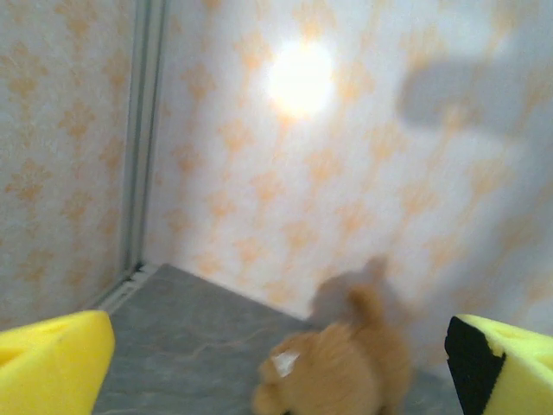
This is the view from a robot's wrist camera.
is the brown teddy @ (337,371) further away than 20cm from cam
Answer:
Yes.
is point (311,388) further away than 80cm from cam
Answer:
No.
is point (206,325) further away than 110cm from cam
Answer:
No.
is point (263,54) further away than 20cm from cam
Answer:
Yes.
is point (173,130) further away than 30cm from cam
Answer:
Yes.
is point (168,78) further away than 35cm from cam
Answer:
Yes.
